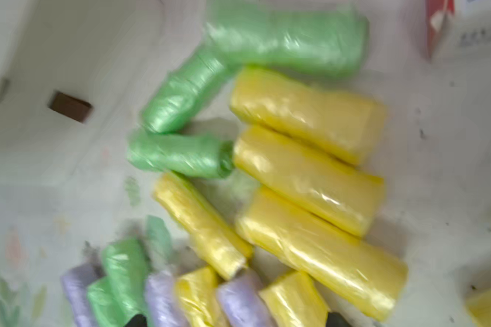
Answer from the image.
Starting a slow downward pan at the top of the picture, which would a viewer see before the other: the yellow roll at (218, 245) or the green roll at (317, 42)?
the green roll
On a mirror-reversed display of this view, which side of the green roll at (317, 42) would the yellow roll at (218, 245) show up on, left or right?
right
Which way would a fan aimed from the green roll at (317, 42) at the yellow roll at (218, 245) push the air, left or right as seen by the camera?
left
